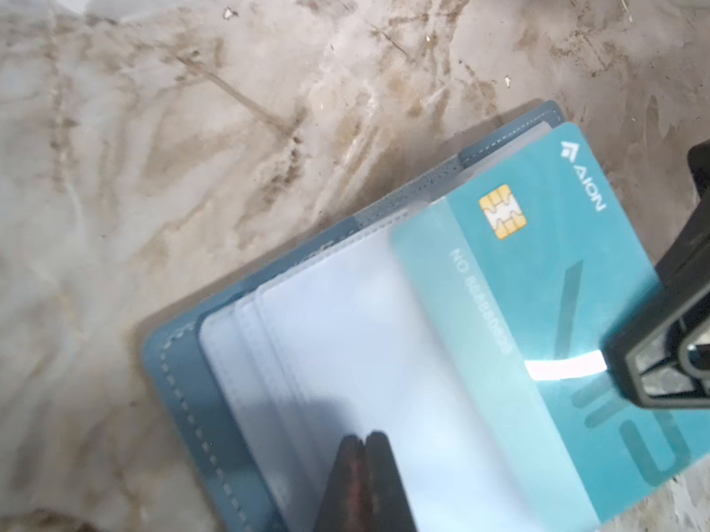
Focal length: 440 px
<question>How far away from the fingertips is the pale teal credit card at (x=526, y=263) (m)? Tell me briefly.</question>
<answer>0.055 metres, roughly.</answer>
